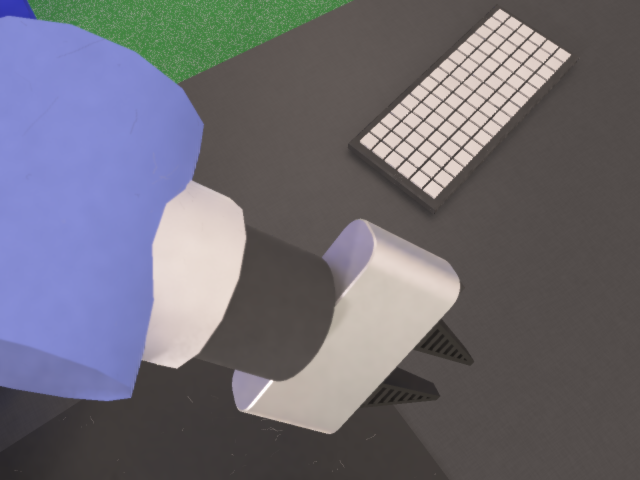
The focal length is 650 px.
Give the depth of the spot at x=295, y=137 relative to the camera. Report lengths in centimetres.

77.5 cm.

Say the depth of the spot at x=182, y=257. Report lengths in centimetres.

24.5 cm.

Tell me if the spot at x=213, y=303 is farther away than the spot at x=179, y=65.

No.

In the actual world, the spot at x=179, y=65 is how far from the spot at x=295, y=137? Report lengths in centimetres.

97.2 cm.

